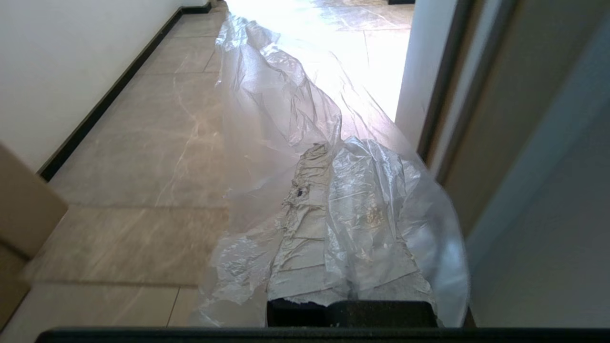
Q: Work out how much farther the spot at (x=157, y=27) lies from the camera than the spot at (x=470, y=177) does. Report lengths in centimeters.
A: 138.4
Q: So how far is the spot at (x=470, y=177) from the spot at (x=406, y=103) (centimeters)?
A: 18.9
Q: Looking at this photo, what's the depth of the spot at (x=564, y=284) (centimeters)?
A: 38.9
Q: Estimate how far from the lens the spot at (x=448, y=40) is. Report lengths in centimeters.
A: 35.6
Q: the depth at the spot at (x=148, y=45) (centimeters)?
A: 171.4
Q: I'm wondering how far the spot at (x=448, y=40) is from the spot at (x=157, y=27). Report lengths in centimeters.
A: 191.2
Q: depth from camera for the spot at (x=406, y=103)
Report lengths in centimeters.
A: 54.8
Q: Distance from camera to the spot at (x=484, y=308): does it exceed 30 centimetres?
A: yes
